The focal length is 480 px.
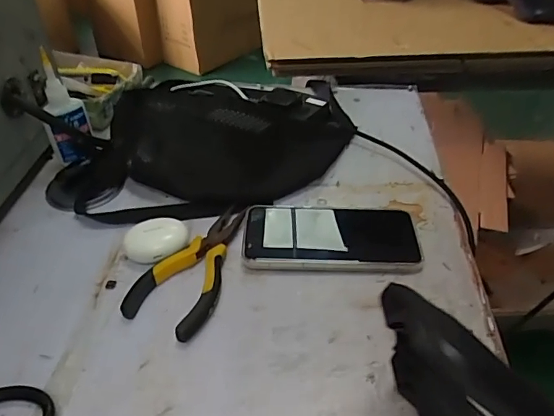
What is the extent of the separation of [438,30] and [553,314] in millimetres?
769

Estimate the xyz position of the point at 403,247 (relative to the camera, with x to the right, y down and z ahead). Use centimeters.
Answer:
(11.4, 3.6, 43.2)

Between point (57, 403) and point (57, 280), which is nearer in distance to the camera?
point (57, 403)

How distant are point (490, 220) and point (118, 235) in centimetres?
90.2

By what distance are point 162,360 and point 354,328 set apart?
153mm

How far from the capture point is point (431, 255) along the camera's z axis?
0.446 meters

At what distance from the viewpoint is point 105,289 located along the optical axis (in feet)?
1.375

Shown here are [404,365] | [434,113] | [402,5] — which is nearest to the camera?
[404,365]

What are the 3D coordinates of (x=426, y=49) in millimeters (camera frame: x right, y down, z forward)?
(312, -329, 993)

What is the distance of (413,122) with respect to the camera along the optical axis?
618 millimetres

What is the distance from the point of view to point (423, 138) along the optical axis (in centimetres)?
60.1

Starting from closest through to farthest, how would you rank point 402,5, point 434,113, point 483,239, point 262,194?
point 262,194 → point 402,5 → point 483,239 → point 434,113

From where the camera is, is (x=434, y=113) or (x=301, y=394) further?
(x=434, y=113)

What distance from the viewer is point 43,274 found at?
1.423 ft

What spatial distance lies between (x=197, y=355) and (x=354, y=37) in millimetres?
816

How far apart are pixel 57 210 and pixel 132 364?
0.215 m

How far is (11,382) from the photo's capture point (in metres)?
0.348

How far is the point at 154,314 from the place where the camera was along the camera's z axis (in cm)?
40.1

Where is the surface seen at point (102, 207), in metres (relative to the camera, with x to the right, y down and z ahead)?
(-0.183, -0.001, 0.503)

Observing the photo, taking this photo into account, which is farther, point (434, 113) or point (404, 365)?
point (434, 113)

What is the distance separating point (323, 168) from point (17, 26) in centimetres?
35.5

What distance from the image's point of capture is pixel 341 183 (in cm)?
52.9

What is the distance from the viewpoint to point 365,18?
960mm
